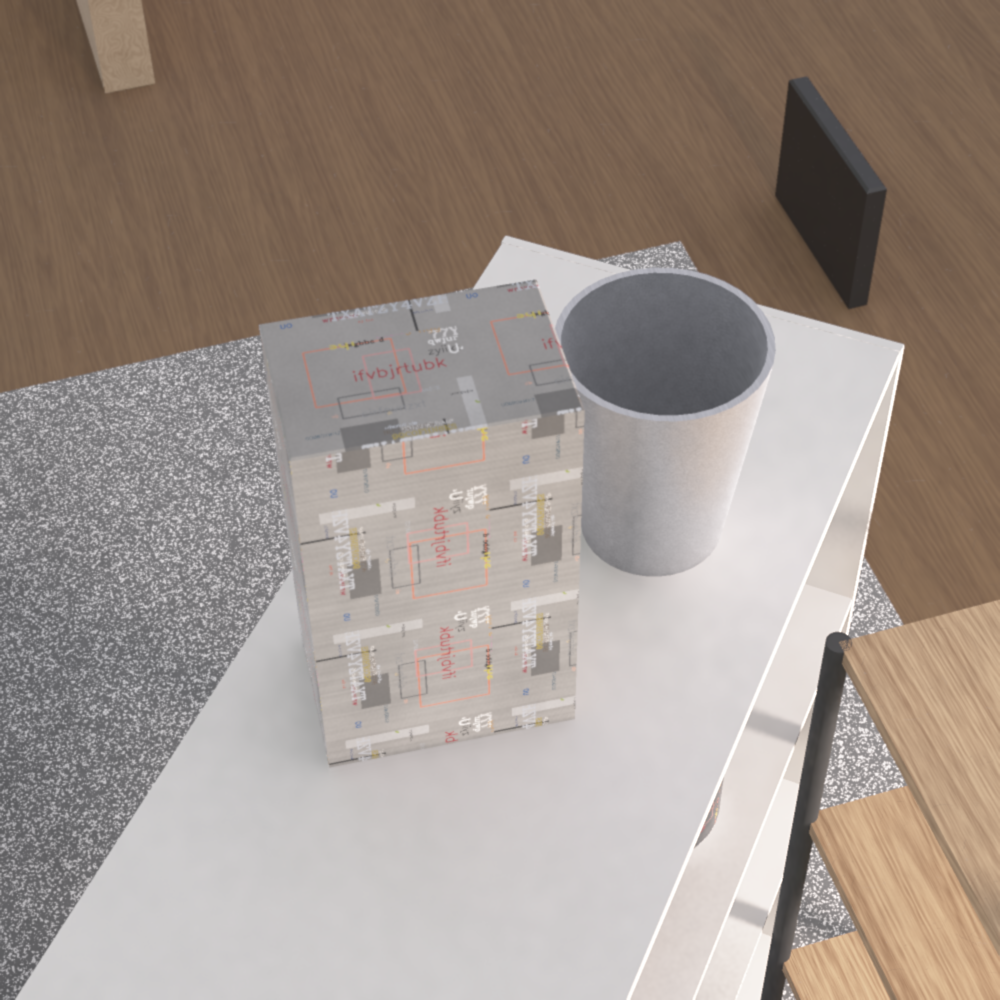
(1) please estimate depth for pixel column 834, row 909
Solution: About 133 cm from the camera.
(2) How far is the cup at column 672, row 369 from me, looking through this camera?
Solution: 82 cm.
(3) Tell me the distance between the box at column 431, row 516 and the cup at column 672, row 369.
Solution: Just about 19 cm.
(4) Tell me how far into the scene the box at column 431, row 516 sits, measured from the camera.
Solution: The box at column 431, row 516 sits about 67 cm away.
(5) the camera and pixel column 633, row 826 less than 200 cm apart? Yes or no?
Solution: Yes
